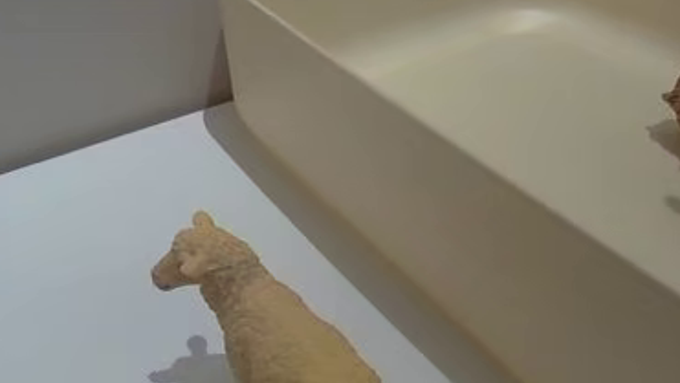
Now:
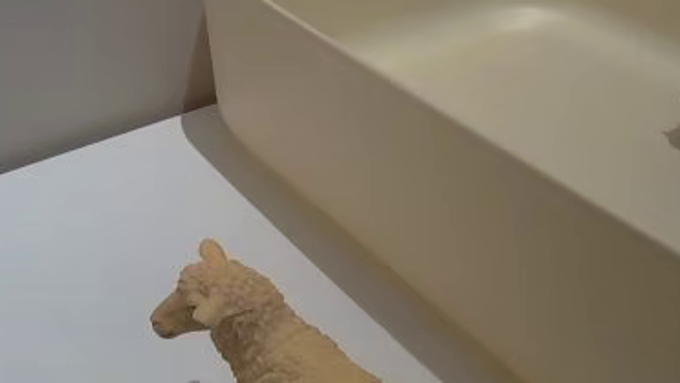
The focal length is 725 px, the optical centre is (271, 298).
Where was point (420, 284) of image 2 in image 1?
[395, 259]
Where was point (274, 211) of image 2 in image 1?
[278, 195]
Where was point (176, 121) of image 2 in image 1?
[199, 116]
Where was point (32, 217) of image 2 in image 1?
[68, 198]
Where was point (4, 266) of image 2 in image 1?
[43, 239]
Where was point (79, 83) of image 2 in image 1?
[112, 82]
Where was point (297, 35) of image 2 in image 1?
[291, 42]
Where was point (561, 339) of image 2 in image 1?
[500, 302]
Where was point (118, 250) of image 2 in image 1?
[139, 226]
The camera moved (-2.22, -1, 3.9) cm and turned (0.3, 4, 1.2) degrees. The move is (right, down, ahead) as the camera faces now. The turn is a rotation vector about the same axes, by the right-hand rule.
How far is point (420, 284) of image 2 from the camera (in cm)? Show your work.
Match in image 1: (395, 259)
Lens distortion: small
With the camera's turn undone = (395, 259) rotated by (-0.3, -4, -1.2) degrees = (343, 261)
Parallax in x = 343 - 420 = -77 px
Pixels from centre = 343 - 271 = 72 px
Depth = (focal length · move right - pixels from centre · move ahead) / parallax = (725 · (-2.22) - 72 · 3.9) / (-77) = (-1609.5 - 280.8) / (-77) = -1890.3 / (-77) = 24.5 cm
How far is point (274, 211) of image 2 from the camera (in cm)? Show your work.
Match in image 1: (278, 195)
Lens distortion: small
With the camera's turn undone = (278, 195) rotated by (-0.3, -4, -1.2) degrees = (225, 199)
Parallax in x = 225 - 274 = -49 px
Pixels from centre = 225 - 271 = -46 px
Depth = (focal length · move right - pixels from centre · move ahead) / parallax = (725 · (-2.22) - (-46) · 3.9) / (-49) = (-1609.5 - (-179.4)) / (-49) = -1430.1 / (-49) = 29.2 cm
